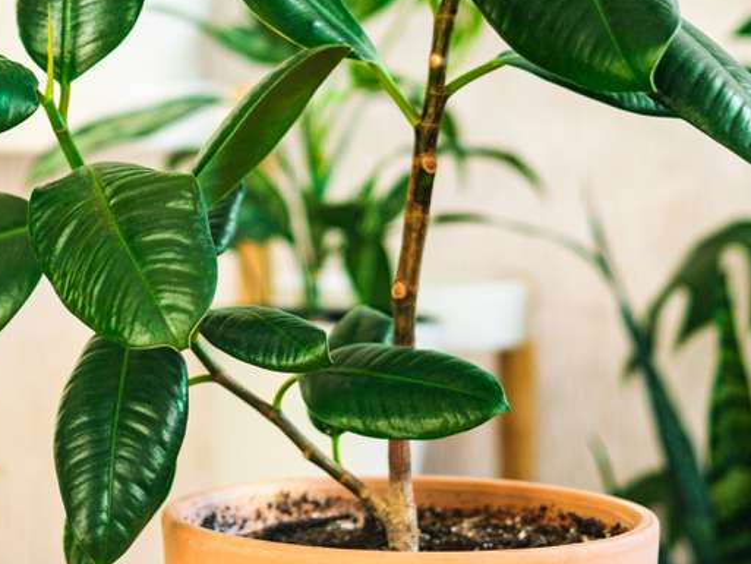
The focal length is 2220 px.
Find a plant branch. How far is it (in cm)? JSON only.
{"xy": [287, 429], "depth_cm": 83.0}
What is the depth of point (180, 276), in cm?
72.3
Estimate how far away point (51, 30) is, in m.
0.818
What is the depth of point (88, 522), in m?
0.751
